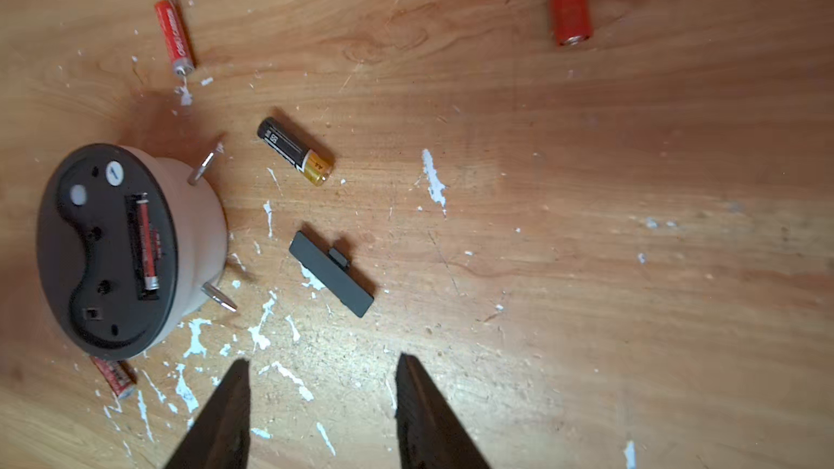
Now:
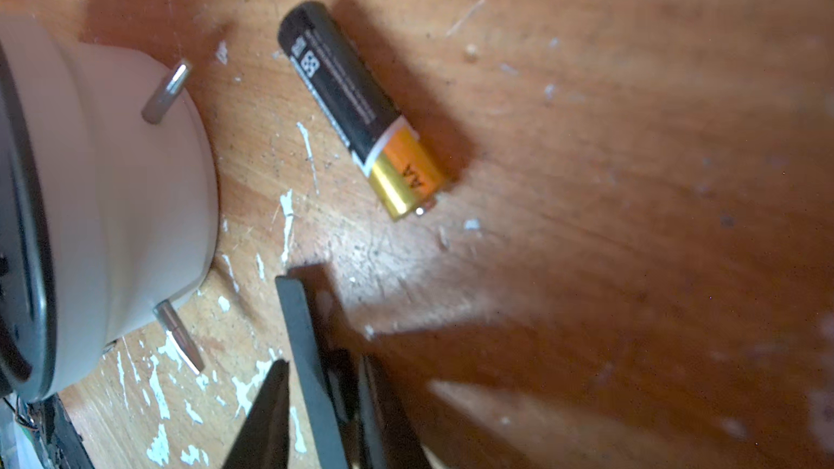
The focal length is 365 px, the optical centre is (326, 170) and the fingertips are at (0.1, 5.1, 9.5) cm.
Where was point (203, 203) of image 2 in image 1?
[220, 226]
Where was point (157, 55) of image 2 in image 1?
[176, 157]
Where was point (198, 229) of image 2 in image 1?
[220, 240]
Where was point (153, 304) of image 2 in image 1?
[202, 286]
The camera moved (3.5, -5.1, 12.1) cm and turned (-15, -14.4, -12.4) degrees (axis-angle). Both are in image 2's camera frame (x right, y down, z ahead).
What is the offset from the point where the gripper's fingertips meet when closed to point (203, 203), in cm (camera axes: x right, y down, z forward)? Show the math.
In image 1: (220, 226)
Lens distortion: small
Corrected for the turn = (220, 226) rotated by (15, 14.4, 12.4) degrees = (315, 116)
Shift in x = 315 - 203 = 112 px
Pixels from centre = 315 - 326 = -11 px
Depth = (focal length · move right - pixels from centre · move ahead) / shift = (365 · 3.5 - (-11) · 12.1) / 112 = (1277.5 - (-133.1)) / 112 = 1410.6 / 112 = 12.6 cm
Right of the camera = (x - centre x) · depth / focal length = (203 - 326) · 12.6 / 365 = -4.2 cm
Down from the camera = (y - centre y) · depth / focal length = (203 - 170) · 12.6 / 365 = 1.1 cm
Offset = (right, down, depth) - fingertips = (-4.2, 1.1, 12.6) - (0.1, 5.1, 9.5) = (-4.3, -4.0, 3.1) cm
Would the fingertips close on that exact spot? no
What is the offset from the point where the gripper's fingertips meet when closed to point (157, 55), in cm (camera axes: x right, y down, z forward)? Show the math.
In image 1: (176, 157)
Lens distortion: small
Corrected for the turn = (176, 157) rotated by (15, 14.4, 12.4) degrees = (286, 40)
Shift in x = 286 - 157 = 129 px
Pixels from centre = 286 - 326 = -40 px
Depth = (focal length · move right - pixels from centre · move ahead) / shift = (365 · 3.5 - (-40) · 12.1) / 129 = (1277.5 - (-484)) / 129 = 1761.5 / 129 = 13.7 cm
Right of the camera ≈ -6.3 cm
Down from the camera ≈ -4.0 cm
Offset = (right, down, depth) - fingertips = (-6.3, -4.0, 13.7) - (0.1, 5.1, 9.5) = (-6.4, -9.1, 4.2) cm
Would the fingertips close on that exact spot? no
